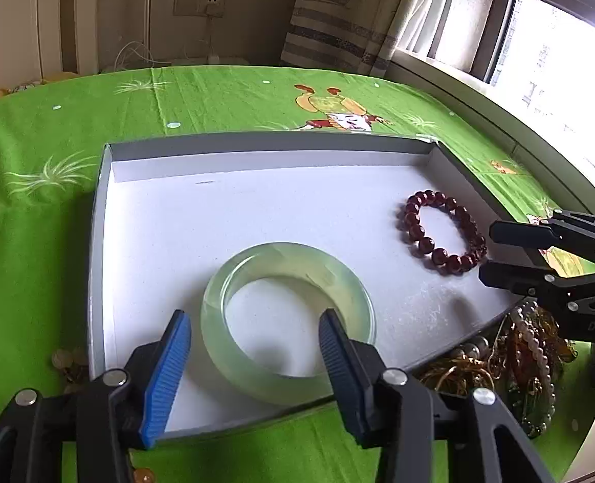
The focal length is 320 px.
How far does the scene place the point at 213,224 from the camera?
0.179m

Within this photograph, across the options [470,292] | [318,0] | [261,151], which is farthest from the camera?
[318,0]

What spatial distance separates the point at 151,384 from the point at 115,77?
42.5cm

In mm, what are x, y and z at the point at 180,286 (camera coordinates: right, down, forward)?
(-57, 23, 146)

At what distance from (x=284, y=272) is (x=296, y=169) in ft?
0.343

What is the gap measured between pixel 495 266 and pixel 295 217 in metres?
0.136

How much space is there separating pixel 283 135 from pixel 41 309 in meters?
0.191

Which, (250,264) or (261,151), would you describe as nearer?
(250,264)

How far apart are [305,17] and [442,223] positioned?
824 millimetres

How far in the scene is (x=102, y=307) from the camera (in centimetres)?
11.0

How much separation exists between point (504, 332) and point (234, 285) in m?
0.171

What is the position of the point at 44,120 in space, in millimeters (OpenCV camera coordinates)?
(-259, -129, 233)

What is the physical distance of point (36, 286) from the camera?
0.402 ft

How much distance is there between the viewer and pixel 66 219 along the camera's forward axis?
0.516 feet

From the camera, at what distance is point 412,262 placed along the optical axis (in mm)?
197

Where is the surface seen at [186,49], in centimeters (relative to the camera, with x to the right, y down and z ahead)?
(-36.4, -67.2, 90.1)

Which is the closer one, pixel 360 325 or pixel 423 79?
pixel 360 325

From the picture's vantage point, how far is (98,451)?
0.044 metres

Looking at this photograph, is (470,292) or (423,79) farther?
(423,79)

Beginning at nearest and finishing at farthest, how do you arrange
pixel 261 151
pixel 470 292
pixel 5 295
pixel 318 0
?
1. pixel 5 295
2. pixel 470 292
3. pixel 261 151
4. pixel 318 0

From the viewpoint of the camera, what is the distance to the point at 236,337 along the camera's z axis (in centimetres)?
13.5

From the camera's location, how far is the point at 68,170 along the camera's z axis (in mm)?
188

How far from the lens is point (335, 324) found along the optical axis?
4.24 inches
